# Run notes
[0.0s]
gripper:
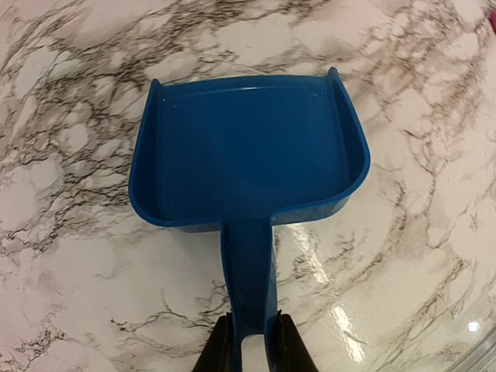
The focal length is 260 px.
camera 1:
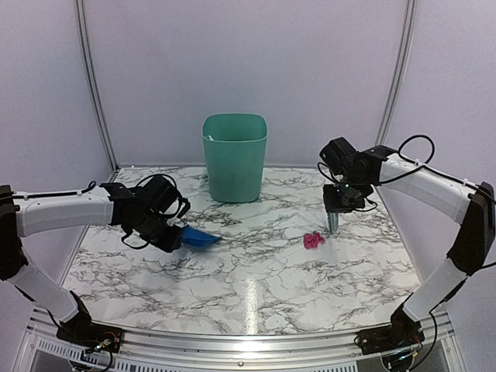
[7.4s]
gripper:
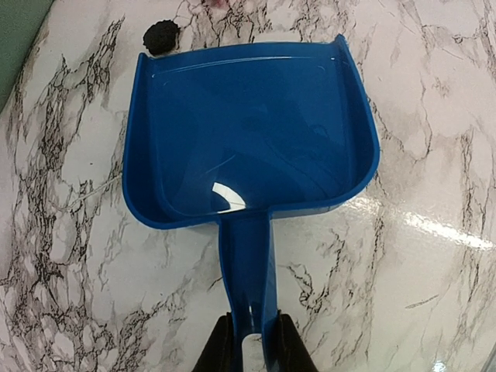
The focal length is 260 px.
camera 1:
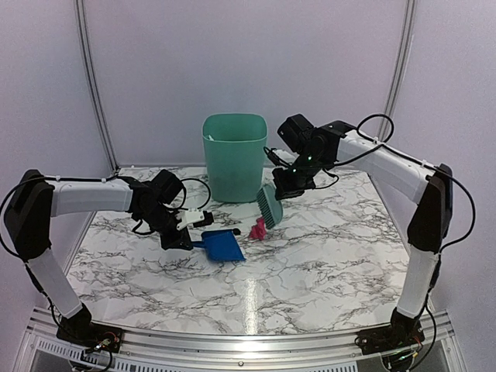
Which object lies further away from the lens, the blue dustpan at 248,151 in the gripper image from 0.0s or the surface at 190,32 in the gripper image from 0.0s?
surface at 190,32 in the gripper image from 0.0s
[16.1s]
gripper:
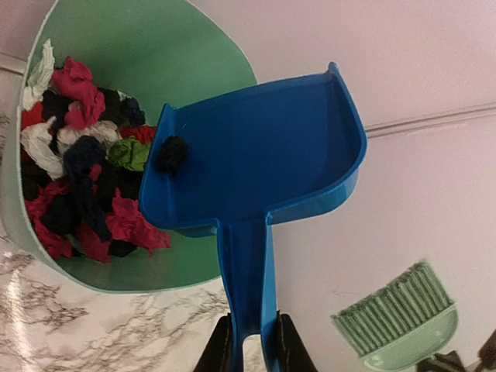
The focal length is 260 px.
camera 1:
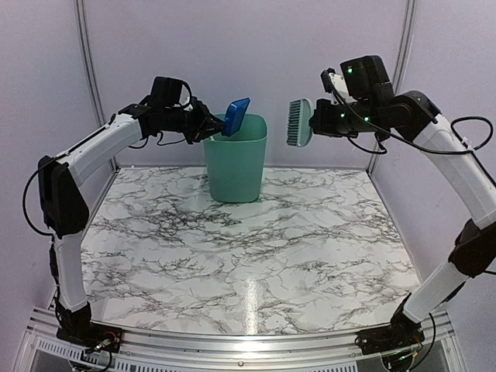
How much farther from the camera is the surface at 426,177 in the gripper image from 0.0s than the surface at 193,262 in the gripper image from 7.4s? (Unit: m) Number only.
0.03
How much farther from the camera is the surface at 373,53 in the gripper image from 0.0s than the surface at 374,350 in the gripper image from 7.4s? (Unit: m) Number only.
0.03
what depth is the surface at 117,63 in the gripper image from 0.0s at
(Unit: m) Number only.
0.17
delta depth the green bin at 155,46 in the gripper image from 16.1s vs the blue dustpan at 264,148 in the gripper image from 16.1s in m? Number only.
0.07
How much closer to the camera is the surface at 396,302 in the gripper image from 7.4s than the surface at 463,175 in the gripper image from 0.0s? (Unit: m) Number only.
0.04
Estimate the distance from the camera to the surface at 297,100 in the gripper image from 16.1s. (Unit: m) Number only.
0.15
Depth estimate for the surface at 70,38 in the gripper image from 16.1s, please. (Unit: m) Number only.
0.15
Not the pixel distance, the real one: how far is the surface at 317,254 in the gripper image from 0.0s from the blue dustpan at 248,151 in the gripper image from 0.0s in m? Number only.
0.09
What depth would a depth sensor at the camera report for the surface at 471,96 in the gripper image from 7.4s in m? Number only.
0.14
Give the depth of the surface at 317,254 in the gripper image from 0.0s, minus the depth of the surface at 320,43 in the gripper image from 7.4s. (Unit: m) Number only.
0.03
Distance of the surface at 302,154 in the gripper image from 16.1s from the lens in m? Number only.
0.13
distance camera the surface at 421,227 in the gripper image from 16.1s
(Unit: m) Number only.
0.60
